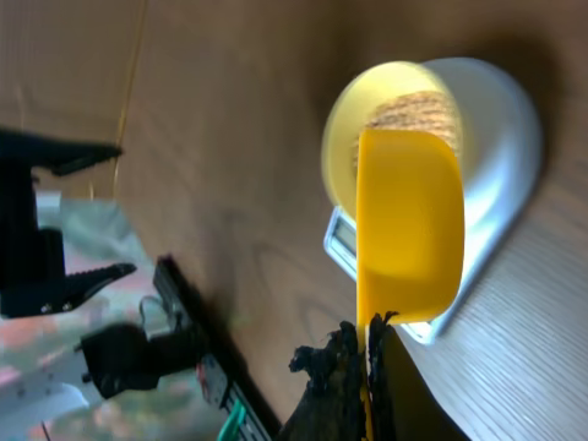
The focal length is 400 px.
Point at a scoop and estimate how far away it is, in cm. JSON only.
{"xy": [409, 183], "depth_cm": 10.9}
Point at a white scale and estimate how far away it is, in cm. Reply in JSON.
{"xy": [499, 164], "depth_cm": 26.6}
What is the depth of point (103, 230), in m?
1.002
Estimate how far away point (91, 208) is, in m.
0.956
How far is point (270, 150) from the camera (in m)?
0.511
